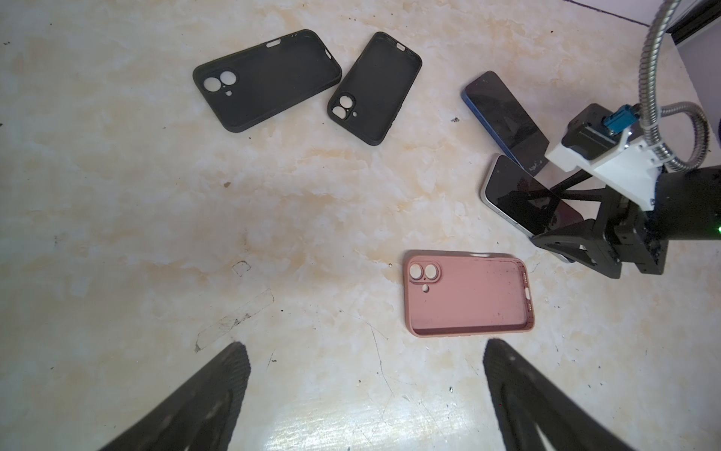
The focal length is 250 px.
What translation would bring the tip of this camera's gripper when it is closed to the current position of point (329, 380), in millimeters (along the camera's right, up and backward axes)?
(-30, -86, -128)

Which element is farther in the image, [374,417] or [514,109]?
[514,109]

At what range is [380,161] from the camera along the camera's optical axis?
292 mm

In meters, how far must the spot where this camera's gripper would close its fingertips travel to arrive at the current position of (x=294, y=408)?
0.164

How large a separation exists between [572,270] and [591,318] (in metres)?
0.056

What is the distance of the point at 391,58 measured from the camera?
0.331m

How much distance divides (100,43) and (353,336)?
367 millimetres

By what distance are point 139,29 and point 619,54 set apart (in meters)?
0.759

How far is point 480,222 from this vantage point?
0.303 metres

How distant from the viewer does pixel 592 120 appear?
20.9cm

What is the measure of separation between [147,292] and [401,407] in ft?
0.780

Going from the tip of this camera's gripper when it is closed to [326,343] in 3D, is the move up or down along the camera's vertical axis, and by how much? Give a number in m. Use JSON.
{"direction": "down", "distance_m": 0.058}

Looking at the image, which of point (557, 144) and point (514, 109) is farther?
point (514, 109)

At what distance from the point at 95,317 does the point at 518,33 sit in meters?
0.626

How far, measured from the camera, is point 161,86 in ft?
0.833

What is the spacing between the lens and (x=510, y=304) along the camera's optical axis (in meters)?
0.282

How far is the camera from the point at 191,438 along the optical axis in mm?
70

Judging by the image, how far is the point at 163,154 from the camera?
23.7 cm

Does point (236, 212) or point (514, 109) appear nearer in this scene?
point (236, 212)

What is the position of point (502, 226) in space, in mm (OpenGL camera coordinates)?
(169, -13, -309)

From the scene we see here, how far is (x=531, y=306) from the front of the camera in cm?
28.2

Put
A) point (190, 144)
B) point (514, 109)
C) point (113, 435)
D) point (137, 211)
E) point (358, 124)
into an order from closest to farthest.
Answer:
point (113, 435) < point (137, 211) < point (190, 144) < point (358, 124) < point (514, 109)

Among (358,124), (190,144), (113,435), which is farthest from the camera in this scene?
(358,124)

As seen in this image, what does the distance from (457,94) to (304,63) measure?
0.207 m

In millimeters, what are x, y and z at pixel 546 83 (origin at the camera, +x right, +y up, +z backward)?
(290, 195, -400)

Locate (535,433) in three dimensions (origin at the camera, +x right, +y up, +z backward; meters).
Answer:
(0.052, -0.063, -0.077)

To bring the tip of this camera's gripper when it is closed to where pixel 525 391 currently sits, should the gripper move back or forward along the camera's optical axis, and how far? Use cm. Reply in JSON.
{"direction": "back", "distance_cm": 2.2}
